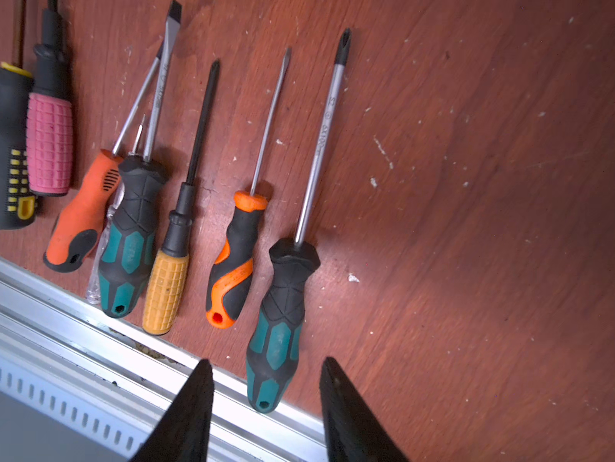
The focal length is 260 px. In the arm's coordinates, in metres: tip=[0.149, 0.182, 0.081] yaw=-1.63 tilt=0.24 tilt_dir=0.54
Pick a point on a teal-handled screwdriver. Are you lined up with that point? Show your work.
Teal-handled screwdriver: pixel (280, 320)
Where the gripper would land: (286, 299)
Error right in the picture ≈ -0.002 m
Error up in the picture ≈ -0.011 m
Picture right, in the arm's axes = (cos(yaw), sin(yaw)) = (cos(-1.63), sin(-1.63)) = (-0.059, -0.998)
Picture up, in the arm's axes = (-sin(yaw), cos(yaw)) = (0.998, -0.059)
Move = error right × picture right + error up × picture up = -0.002 × (-0.059, -0.998) + (-0.011) × (0.998, -0.059) = (-0.011, 0.003) m
Target = tip + move = (0.149, 0.182) + (-0.011, 0.003) = (0.138, 0.185) m
Length of the move = √((-0.011)² + 0.003²) = 0.011 m
Lined up (within 0.02 m)? 0.011 < 0.02, so yes
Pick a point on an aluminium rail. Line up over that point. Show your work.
Aluminium rail: pixel (32, 280)
Where the gripper would land: (286, 299)
Error right in the picture ≈ -0.200 m
Error up in the picture ≈ -0.016 m, ignoring height (the point only appears above the landing spot because of the viewpoint)
Picture right, in the arm's axes = (cos(yaw), sin(yaw)) = (cos(-1.63), sin(-1.63)) = (-0.059, -0.998)
Picture up, in the arm's axes = (-sin(yaw), cos(yaw)) = (0.998, -0.059)
Move = error right × picture right + error up × picture up = -0.200 × (-0.059, -0.998) + (-0.016) × (0.998, -0.059) = (-0.004, 0.201) m
Target = tip + move = (0.149, 0.182) + (-0.004, 0.201) = (0.145, 0.383) m
Length of the move = √((-0.004)² + 0.201²) = 0.201 m
Lined up before the move (within 0.02 m)? 0.201 ≥ 0.02, so no
